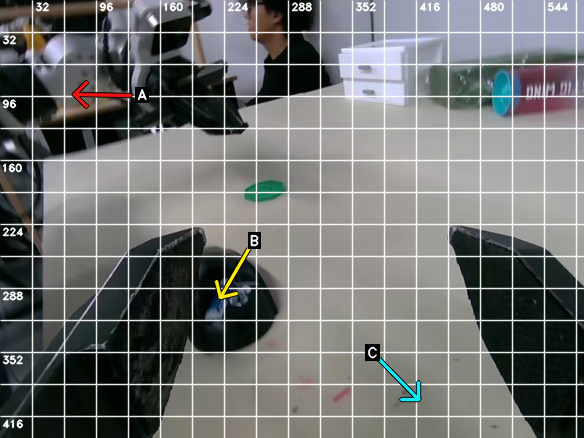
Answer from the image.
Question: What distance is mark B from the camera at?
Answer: The z-distance from the camera to mark B is 0.226m.

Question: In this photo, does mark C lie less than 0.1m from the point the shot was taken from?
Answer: No.

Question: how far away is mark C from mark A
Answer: The vector from mark A to mark C has a length of 0.401m.

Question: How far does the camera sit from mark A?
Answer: Mark A lies at roughly 0.359m from the camera.

